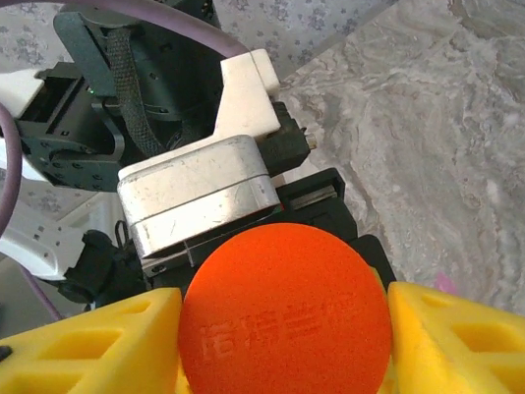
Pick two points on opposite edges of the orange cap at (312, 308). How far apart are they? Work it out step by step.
Actual size: about 4.6 cm
Opposite edges: (182, 308), (387, 308)
Size in the image = 387 - 182 = 205 px
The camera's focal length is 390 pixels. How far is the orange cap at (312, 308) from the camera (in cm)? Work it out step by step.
Distance = focal length * actual size / size in the image = 390 * 4.6 / 205 = 8.8 cm
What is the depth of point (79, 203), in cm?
84.2
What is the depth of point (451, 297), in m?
0.081
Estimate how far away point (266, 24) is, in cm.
76.1
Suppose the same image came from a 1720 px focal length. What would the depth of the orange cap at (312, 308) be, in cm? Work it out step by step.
Distance = focal length * actual size / size in the image = 1720 * 4.6 / 205 = 38.6 cm
